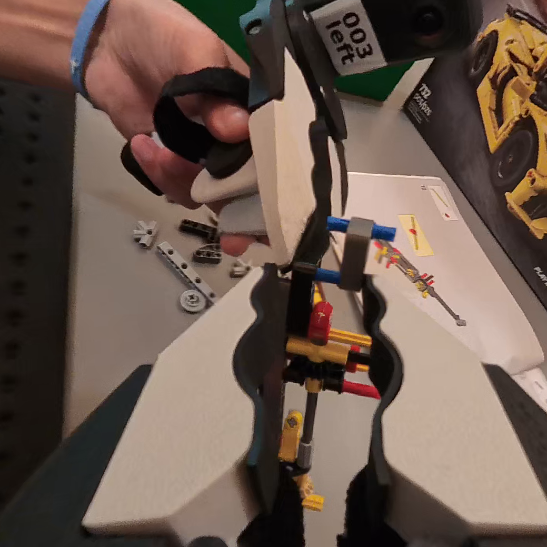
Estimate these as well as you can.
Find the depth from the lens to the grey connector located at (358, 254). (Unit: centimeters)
13.8 cm

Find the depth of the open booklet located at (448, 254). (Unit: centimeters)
46.2 cm

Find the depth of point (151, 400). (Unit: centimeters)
8.6 cm

